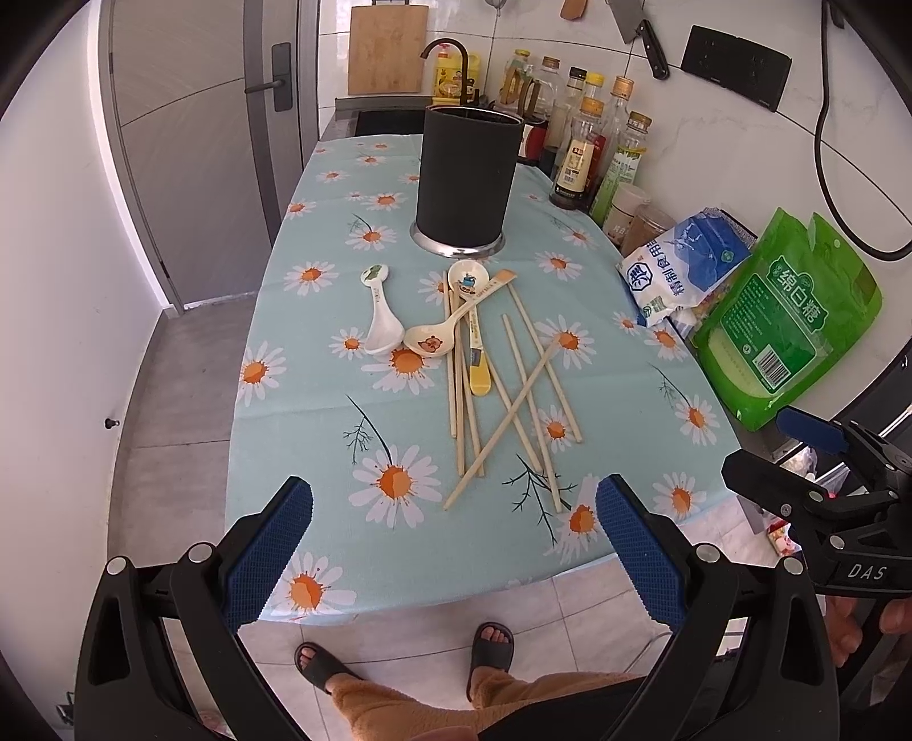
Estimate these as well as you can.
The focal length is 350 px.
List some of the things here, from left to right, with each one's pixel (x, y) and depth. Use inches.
1. white spoon: [386, 332]; 12.0 in
2. spoon with yellow handle: [438, 340]; 12.1 in
3. spoon with yellow handle: [467, 277]; 14.1 in
4. black sandal: [484, 652]; 30.9 in
5. seasoning jar: [575, 158]; 17.6 in
6. seasoning jar: [623, 167]; 16.2 in
7. seasoning jar: [628, 198]; 15.8 in
8. seasoning jar: [648, 222]; 14.8 in
9. blue white salt bag: [678, 269]; 13.7 in

